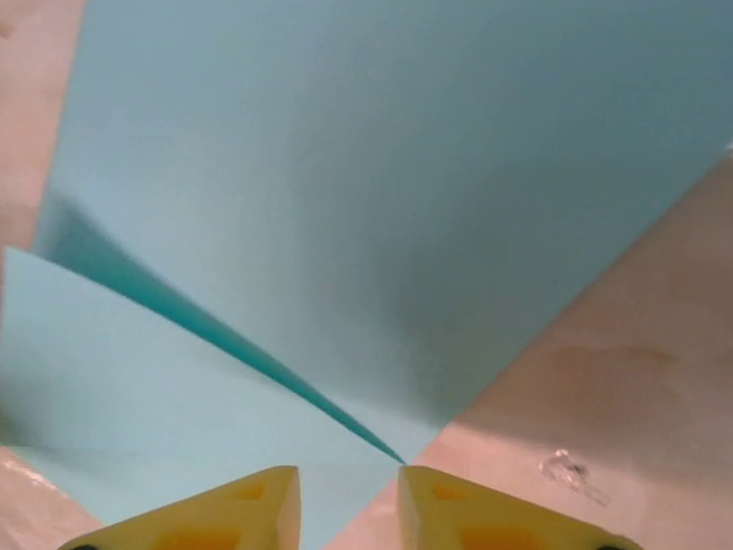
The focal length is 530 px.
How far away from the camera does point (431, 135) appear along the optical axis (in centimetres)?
8.6

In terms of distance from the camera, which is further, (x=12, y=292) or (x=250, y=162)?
(x=12, y=292)

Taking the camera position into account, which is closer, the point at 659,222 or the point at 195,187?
the point at 659,222

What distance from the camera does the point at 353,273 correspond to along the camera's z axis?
0.323ft

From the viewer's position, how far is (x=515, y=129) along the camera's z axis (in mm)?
82

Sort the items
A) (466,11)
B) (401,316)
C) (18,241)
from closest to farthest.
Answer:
(466,11), (401,316), (18,241)

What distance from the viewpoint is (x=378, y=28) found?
8.2 cm

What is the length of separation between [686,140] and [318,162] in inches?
2.20

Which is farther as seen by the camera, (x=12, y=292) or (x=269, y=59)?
(x=12, y=292)

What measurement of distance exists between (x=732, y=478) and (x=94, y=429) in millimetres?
144

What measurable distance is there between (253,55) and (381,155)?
1.07 inches

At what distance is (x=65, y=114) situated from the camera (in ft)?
0.34

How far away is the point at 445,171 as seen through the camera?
0.09 meters

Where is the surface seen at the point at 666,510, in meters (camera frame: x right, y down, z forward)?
(0.056, 0.044, 0.098)

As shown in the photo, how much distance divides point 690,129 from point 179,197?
0.09 metres

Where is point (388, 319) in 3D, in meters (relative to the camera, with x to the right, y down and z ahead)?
(0.004, 0.008, 0.100)

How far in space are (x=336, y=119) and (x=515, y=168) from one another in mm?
30

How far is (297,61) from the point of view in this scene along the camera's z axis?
8.7 centimetres

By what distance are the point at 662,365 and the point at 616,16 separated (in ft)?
0.18

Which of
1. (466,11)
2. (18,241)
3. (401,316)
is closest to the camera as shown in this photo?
(466,11)

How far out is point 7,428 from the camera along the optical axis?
0.15m

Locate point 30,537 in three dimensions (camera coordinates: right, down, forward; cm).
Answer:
(-11.3, 8.8, 16.9)

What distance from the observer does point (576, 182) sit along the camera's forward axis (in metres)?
0.08
